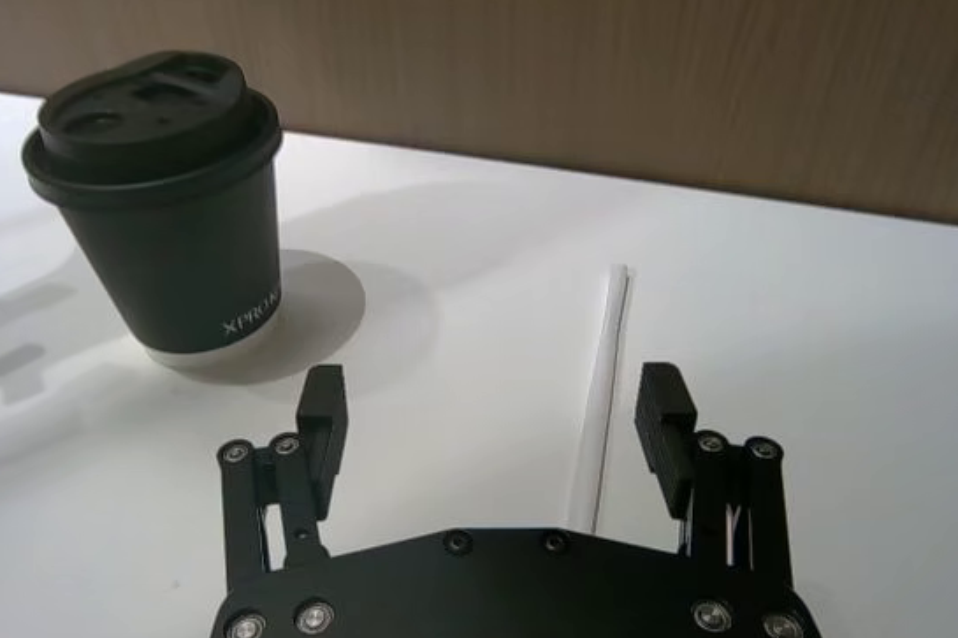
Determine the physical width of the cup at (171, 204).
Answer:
About 8.3 cm.
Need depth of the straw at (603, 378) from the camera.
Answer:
About 29.0 cm.
